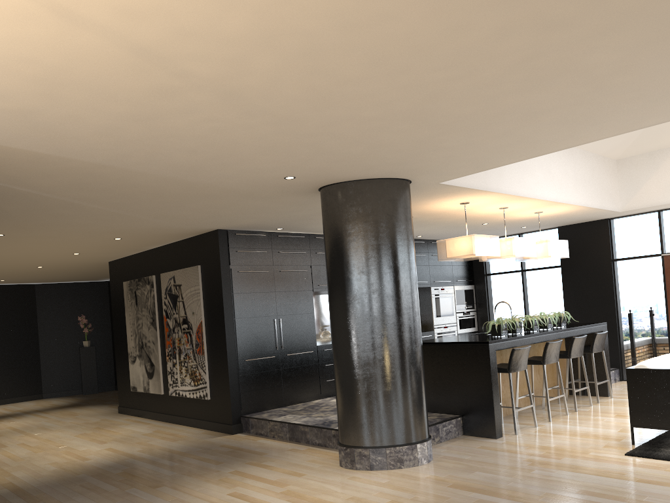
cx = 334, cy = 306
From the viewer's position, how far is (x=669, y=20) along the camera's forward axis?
2.68 meters

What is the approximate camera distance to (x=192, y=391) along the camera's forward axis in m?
8.33

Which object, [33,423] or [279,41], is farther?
[33,423]

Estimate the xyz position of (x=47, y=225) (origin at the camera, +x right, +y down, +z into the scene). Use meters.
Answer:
(-3.26, -0.92, 6.54)

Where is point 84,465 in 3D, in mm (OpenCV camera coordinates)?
(-2842, 1793, 6542)

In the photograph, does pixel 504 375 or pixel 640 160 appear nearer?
pixel 504 375

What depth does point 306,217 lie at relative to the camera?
289 inches

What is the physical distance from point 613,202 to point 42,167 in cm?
794

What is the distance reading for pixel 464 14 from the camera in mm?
2480

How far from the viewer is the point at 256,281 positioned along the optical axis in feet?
26.3

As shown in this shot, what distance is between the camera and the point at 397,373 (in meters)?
5.44

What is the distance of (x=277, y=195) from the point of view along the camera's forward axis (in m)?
5.87

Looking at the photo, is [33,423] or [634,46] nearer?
[634,46]

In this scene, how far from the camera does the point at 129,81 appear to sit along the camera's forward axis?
2.89m

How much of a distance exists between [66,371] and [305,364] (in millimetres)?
8119

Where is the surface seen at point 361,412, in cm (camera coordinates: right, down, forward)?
(25, 100, 546)

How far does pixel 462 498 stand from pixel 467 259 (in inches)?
147

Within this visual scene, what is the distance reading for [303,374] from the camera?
8.50 metres

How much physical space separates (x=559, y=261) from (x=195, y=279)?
255 inches

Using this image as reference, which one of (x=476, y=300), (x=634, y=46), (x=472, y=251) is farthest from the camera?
(x=476, y=300)

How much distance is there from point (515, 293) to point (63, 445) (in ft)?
26.7

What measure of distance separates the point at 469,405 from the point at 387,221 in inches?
95.1

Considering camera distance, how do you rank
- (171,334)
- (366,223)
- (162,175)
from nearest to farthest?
(162,175) → (366,223) → (171,334)
